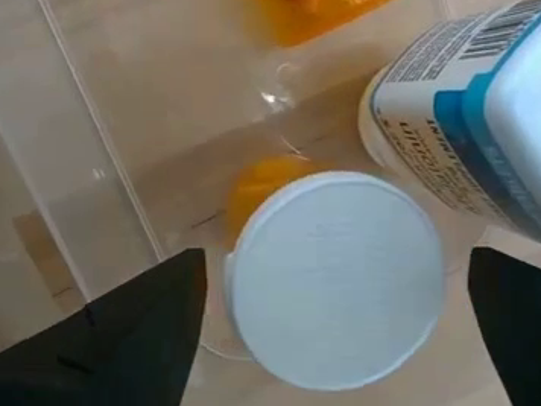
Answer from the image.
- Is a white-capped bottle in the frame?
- Yes
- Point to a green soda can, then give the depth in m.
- Not in this picture
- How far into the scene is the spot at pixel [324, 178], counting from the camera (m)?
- 0.101 metres
